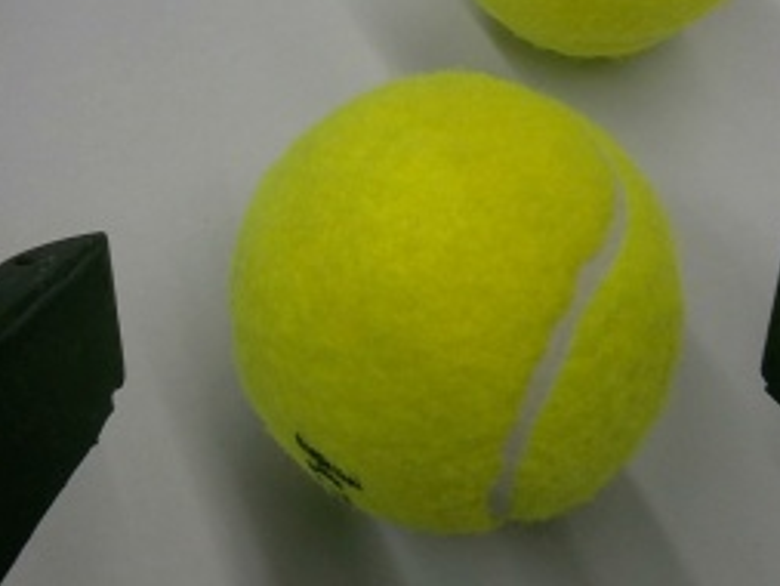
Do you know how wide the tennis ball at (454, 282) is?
61 mm
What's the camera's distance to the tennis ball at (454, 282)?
74 mm
